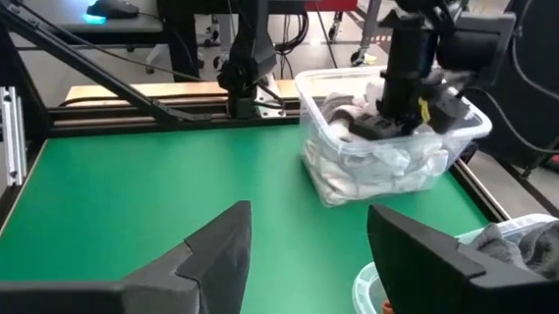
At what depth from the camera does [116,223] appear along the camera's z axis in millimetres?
455

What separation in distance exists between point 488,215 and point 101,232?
0.588 meters

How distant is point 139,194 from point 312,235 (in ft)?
0.907

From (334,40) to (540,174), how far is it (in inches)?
73.23

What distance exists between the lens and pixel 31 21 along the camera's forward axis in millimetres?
452

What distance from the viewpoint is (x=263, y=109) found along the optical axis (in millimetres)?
651

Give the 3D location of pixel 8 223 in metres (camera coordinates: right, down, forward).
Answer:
(-0.379, 0.093, 0.440)

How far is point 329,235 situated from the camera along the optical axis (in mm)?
469

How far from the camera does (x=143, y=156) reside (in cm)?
56.2

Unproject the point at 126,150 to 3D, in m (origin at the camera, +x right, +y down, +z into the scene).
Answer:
(-0.274, -0.011, 0.568)

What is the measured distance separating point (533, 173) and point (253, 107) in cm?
204.7

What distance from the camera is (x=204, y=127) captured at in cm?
62.6

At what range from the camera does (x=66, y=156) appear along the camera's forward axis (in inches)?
21.47

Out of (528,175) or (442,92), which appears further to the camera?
(528,175)

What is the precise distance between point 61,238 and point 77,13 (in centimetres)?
67.5

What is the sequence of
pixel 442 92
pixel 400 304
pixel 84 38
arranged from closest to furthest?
1. pixel 400 304
2. pixel 442 92
3. pixel 84 38

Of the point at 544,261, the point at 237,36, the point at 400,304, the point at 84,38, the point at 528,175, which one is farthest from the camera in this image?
the point at 528,175

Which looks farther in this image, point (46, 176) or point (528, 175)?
point (528, 175)

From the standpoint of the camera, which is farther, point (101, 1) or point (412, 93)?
point (101, 1)

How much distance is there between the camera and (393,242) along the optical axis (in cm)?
8.5

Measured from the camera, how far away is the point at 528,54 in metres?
1.591

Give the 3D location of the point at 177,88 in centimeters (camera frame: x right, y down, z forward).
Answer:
(-22.6, -15.1, 70.6)

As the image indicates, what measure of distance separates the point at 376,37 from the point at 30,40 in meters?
3.001
